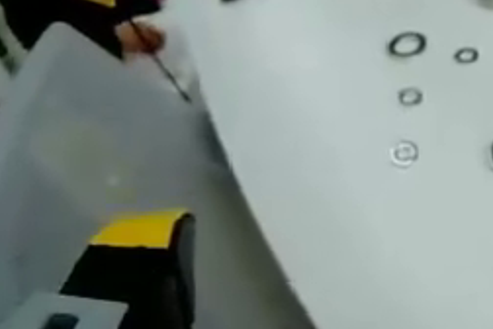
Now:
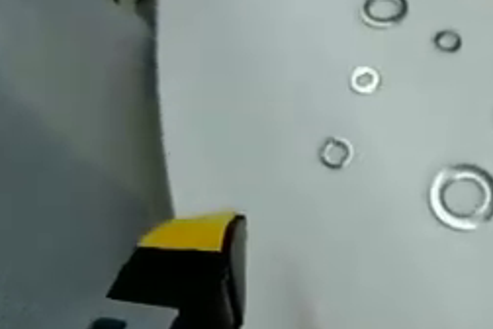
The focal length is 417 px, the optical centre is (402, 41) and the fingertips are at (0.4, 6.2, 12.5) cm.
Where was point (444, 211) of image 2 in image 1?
out of view
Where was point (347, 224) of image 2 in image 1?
[428, 201]
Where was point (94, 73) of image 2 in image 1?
[165, 144]
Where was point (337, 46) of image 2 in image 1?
[378, 80]
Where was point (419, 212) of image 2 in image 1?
[483, 175]
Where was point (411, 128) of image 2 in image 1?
[458, 120]
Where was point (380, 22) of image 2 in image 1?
[407, 56]
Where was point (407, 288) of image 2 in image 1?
[492, 235]
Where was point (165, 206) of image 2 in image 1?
[263, 252]
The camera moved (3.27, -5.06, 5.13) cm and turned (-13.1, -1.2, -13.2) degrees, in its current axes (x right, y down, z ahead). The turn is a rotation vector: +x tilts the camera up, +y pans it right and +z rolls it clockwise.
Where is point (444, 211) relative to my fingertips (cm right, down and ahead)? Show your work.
Match in image 1: out of view, so can't triangulate
Depth by eye ≈ 19.7 cm
Right of the camera ≈ 2.1 cm
Down from the camera ≈ 8.5 cm
From the fingertips = (right, down, depth) − fingertips = (2.1, 8.5, 19.7) − (0.4, 6.2, 12.5) = (1.7, 2.3, 7.2) cm
Between the fingers? no
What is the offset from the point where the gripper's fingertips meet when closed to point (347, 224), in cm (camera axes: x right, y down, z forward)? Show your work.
Match in image 1: (428, 201)
Lens distortion: significant, but it mostly cancels in the depth
With the camera's turn undone = (428, 201) rotated by (13.1, 1.2, 13.2) degrees = (410, 102)
Parallax in y = 102 − 224 = -122 px
Pixels from centre = 102 − 41 = 61 px
Depth = (focal length × move down − pixels from centre × move ahead) ÷ parallax = (417 × (-5.06) − 61 × 5.13) ÷ (-122) = (-2110.02 − 312.93) ÷ (-122) = -2422.95 ÷ (-122) = 19.9 cm
Right of the camera ≈ -2.8 cm
Down from the camera ≈ 9.3 cm
From the fingertips = (right, down, depth) − fingertips = (-2.8, 9.3, 19.9) − (0.4, 6.2, 12.5) = (-3.2, 3.1, 7.4) cm
Between the fingers? no
